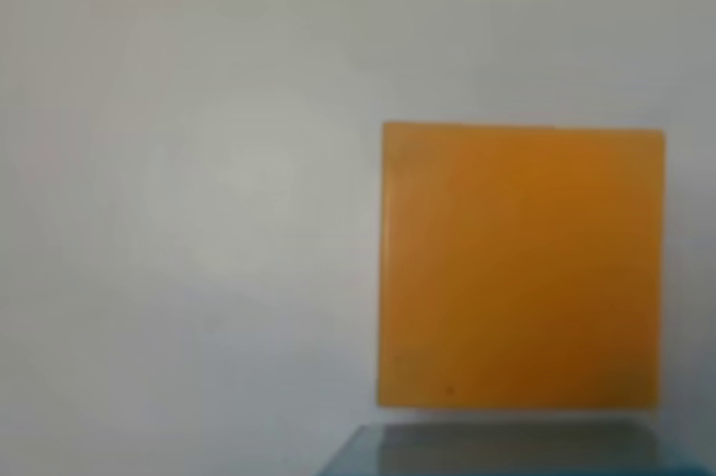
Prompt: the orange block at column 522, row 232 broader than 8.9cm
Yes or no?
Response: No

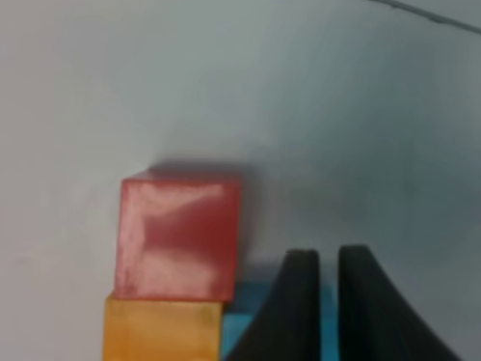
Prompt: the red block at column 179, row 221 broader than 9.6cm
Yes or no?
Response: No

